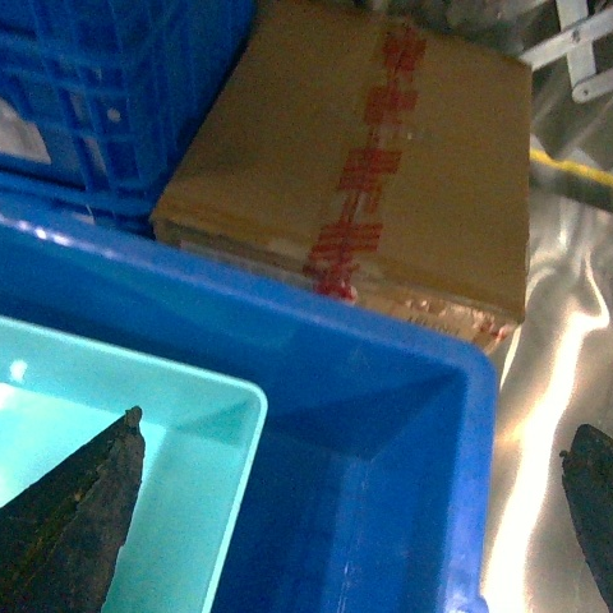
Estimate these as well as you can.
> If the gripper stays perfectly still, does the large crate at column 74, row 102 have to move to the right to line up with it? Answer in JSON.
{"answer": true}
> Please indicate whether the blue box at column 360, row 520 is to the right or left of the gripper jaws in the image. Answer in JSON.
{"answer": "right"}
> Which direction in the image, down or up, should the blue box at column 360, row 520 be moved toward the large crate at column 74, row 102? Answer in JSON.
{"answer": "up"}
